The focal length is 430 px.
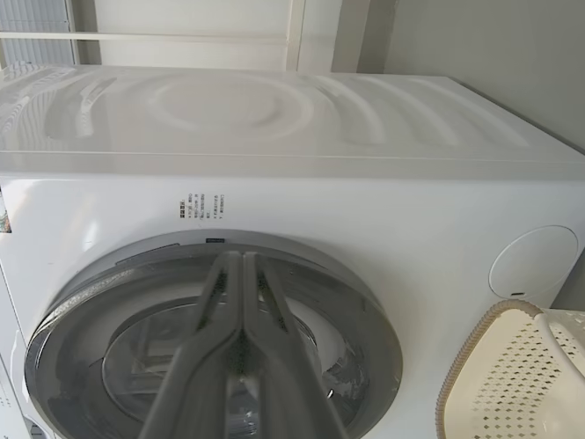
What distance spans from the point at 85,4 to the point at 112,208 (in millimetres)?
884

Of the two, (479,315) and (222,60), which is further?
(222,60)

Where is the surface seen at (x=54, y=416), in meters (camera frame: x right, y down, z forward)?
(-0.292, 0.245, 0.507)

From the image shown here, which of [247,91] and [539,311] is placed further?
[247,91]

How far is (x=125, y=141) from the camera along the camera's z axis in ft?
1.489

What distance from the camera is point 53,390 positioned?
0.485 meters

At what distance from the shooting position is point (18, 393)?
0.552 meters

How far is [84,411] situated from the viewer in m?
0.532

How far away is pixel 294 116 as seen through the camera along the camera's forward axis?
563 mm

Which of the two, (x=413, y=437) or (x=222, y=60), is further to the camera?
(x=222, y=60)

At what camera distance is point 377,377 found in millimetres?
540

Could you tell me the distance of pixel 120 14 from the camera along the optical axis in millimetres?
1043

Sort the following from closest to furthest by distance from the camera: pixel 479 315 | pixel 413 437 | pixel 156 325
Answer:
pixel 156 325
pixel 479 315
pixel 413 437

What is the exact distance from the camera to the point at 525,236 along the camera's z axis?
51.3 cm

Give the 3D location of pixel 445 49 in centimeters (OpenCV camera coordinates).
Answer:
(29.1, -32.6, 85.1)

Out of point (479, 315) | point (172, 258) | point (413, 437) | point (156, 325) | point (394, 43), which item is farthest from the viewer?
point (394, 43)

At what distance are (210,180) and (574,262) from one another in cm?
43.3

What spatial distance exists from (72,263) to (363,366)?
353 millimetres

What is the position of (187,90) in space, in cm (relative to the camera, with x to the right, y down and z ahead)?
(-15.4, -19.1, 61.2)

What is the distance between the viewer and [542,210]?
496 mm

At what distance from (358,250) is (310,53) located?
2.809 feet

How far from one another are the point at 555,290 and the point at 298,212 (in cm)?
34.1

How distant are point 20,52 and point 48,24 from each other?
11.3cm
